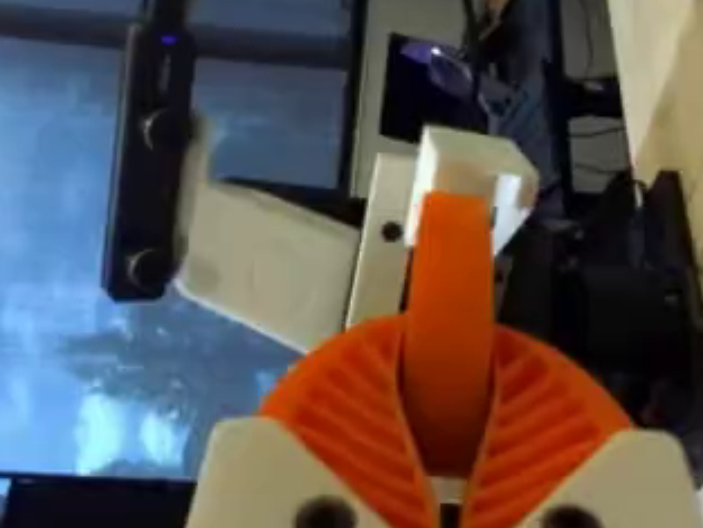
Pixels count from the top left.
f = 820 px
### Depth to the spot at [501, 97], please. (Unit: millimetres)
1018 mm.

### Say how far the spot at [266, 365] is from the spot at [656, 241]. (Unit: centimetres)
173.3 cm.

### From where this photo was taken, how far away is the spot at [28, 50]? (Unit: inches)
97.6 in.

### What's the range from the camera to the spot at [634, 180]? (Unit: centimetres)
54.0 cm.

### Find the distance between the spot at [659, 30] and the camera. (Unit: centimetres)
56.2 cm.

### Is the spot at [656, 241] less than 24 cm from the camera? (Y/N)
N.

